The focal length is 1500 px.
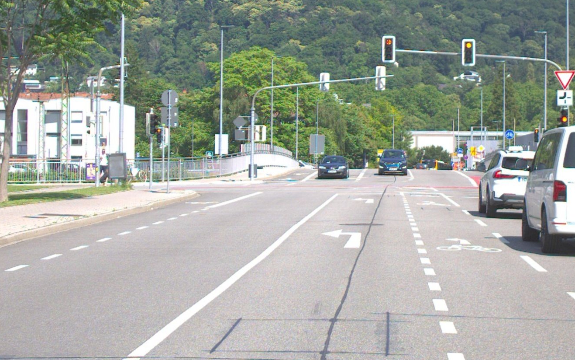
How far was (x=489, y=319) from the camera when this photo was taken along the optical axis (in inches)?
535

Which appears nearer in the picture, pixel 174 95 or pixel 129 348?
pixel 129 348

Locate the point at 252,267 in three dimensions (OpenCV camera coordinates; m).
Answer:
(-0.46, 1.11, 19.19)

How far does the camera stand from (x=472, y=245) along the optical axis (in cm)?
2432

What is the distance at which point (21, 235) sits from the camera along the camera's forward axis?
81.4 feet

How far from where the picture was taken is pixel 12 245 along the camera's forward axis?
79.1ft

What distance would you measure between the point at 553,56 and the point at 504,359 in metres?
48.9

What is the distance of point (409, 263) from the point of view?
787 inches

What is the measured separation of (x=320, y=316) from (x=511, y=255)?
936 cm

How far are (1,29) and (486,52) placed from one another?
24.5 m

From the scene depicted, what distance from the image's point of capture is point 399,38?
59.0m

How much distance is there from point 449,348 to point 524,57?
48.4 meters

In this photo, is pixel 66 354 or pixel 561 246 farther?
pixel 561 246

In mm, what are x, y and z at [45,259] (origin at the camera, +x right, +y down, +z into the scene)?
(-3427, 1118, 21093)

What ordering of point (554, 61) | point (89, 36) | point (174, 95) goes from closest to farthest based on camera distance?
point (89, 36)
point (174, 95)
point (554, 61)

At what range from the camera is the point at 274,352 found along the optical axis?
1119cm

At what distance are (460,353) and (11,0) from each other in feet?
90.6

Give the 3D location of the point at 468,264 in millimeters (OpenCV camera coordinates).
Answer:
(2444, 1130, 20261)

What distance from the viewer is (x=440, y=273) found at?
18.4m

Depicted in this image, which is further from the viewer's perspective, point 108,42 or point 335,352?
point 108,42

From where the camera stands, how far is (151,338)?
39.5 feet

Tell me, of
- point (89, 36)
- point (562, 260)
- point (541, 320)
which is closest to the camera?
point (541, 320)

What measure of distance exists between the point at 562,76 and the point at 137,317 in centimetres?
4700
